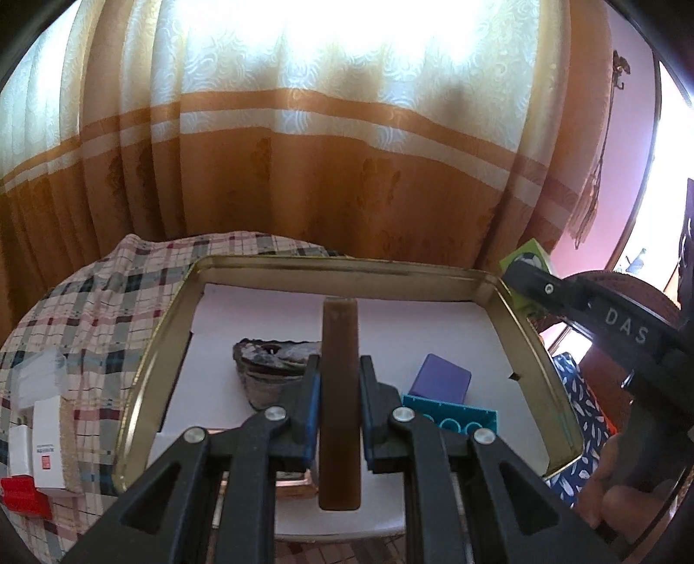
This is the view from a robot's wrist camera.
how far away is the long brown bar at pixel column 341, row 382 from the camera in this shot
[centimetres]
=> Looks like 10.5 cm.
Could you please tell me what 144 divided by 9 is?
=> 16
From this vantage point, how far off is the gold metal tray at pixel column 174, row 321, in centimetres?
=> Estimated at 16.9 cm.
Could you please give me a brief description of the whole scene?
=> A black gripper holds an upright brown bar over a gold-rimmed tray with a white lining. The tray holds a purple block, a teal brick and a dark crumpled item, and it rests on a checked cloth with a few small items to its left. Behind it are orange and cream curtains, and a hand is visible at the lower right.
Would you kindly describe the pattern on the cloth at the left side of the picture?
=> The cloth has a plaid pattern of crossing light and dark bands.
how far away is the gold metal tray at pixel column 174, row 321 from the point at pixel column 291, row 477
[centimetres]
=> It's about 13.5 cm.
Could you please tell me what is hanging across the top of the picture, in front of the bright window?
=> Orange and cream curtains
